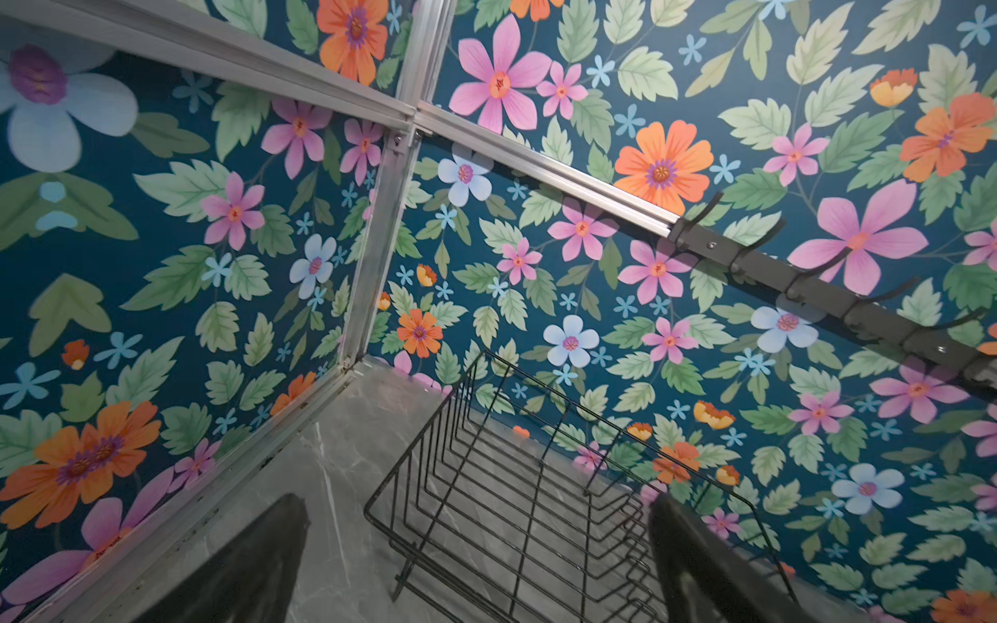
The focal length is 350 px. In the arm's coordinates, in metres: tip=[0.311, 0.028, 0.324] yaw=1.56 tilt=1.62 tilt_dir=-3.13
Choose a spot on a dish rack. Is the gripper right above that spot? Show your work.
Dish rack: at (524, 530)
Spot straight below the gripper: below the image
Offset right in the image ≈ 0.188 m
Offset up in the image ≈ 0.249 m
Image right, in the arm's axes = (cos(yaw), sin(yaw)) = (cos(1.56), sin(1.56)) = (0.011, 1.000)
Image up, in the arm's axes = (-sin(yaw), cos(yaw)) = (-1.000, 0.011)
Move = offset right × image right + offset up × image up = 0.188 × (0.011, 1.000) + 0.249 × (-1.000, 0.011) = (-0.247, 0.191) m
Goal = tip + move = (0.311, 0.028) + (-0.247, 0.191) = (0.064, 0.219) m
Length of the move = √((-0.247)² + 0.191²) = 0.312 m
Lined up (within 0.02 m)? 0.312 ≥ 0.02, so no
